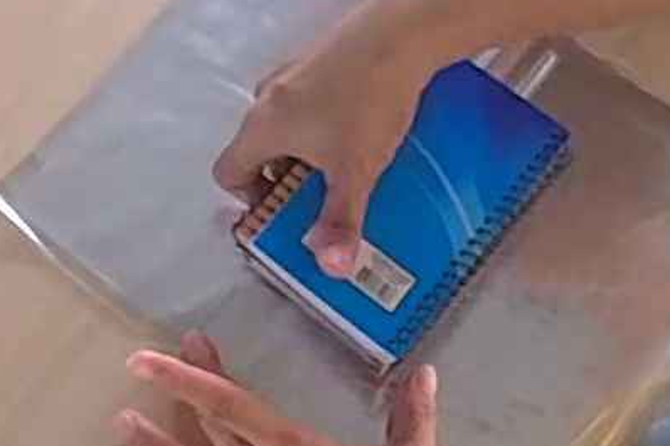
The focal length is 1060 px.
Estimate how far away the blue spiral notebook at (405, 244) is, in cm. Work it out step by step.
Opposite edges: (497, 78), (305, 312)
True span ~ 13.9 cm
Apparent span = sqrt((497 - 305)**2 + (312 - 78)**2) = 303 px
Depth = focal length * true span / apparent span = 1060 * 13.9 / 303 = 48.6 cm
